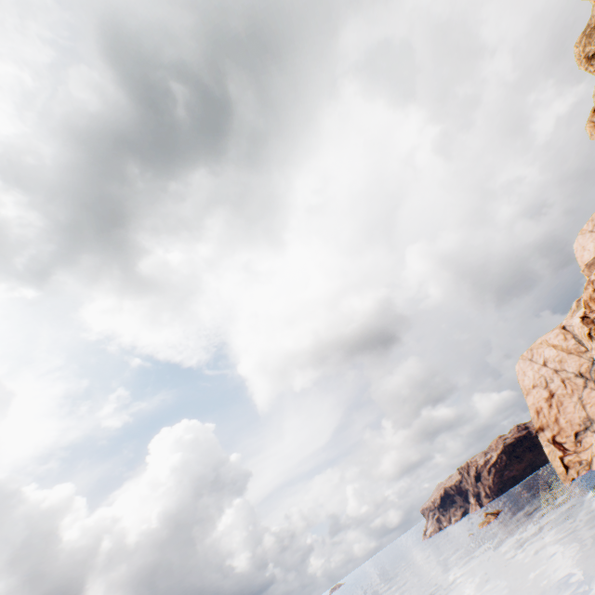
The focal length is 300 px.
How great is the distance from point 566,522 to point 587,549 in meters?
16.0

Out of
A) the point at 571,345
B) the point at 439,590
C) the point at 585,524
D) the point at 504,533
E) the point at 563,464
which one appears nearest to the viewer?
the point at 585,524

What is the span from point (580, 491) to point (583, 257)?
57480 mm

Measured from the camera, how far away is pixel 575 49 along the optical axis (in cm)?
2823

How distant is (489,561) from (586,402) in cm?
4735

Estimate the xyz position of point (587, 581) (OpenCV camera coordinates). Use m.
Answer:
(28.69, 28.13, 29.47)

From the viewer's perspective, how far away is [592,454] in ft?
216

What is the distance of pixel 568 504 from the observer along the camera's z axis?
5447 centimetres

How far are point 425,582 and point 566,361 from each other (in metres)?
66.8

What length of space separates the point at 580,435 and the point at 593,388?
12.5m

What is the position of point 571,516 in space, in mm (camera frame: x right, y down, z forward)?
(44290, 35417, 48125)

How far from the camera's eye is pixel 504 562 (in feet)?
161

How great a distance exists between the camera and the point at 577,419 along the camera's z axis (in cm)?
7575

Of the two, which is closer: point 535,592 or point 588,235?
point 535,592

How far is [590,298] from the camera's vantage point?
199 ft

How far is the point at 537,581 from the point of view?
36.0 meters

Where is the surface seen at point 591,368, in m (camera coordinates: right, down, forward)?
(73.07, 17.66, 73.88)

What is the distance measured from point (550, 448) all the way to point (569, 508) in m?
30.0

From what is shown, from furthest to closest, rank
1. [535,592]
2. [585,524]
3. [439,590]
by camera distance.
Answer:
[439,590] > [585,524] > [535,592]

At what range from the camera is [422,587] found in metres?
70.3

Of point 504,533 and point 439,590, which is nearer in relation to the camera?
point 439,590

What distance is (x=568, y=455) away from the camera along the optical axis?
71938mm
